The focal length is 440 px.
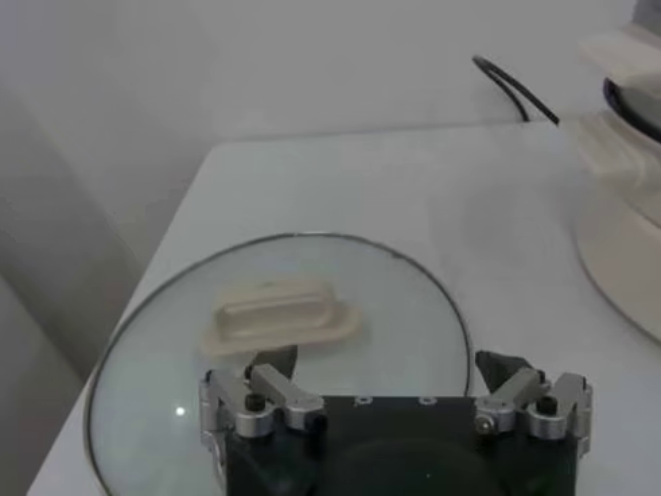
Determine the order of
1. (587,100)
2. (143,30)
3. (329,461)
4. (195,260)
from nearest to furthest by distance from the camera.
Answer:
(329,461) < (195,260) < (143,30) < (587,100)

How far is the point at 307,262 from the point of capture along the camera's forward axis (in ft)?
1.381

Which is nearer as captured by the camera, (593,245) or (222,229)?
(593,245)

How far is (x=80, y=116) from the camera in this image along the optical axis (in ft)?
2.002

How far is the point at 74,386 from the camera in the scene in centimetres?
78.1

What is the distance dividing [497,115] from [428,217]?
25.4 centimetres

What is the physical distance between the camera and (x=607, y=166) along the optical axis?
276 millimetres

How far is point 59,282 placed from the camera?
0.789m

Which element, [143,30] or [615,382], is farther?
[143,30]

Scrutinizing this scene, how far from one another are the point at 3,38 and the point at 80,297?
0.424m

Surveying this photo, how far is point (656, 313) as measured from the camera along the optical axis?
11.97 inches

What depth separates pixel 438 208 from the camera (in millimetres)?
477

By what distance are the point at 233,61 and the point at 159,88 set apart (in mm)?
105

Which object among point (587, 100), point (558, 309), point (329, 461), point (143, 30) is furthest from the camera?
point (587, 100)

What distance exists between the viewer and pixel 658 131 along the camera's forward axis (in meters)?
0.265

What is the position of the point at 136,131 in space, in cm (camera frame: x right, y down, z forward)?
(-26.3, -15.9, 62.5)

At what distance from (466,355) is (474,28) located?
1.396 feet

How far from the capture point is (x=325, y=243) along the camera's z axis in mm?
438

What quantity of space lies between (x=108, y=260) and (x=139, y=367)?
0.466 metres

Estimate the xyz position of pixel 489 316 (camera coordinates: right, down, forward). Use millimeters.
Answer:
(132, 56, 358)

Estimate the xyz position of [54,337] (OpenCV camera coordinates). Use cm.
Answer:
(-52.3, 17.0, 87.8)

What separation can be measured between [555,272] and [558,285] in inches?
0.62

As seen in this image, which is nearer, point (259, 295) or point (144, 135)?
point (259, 295)
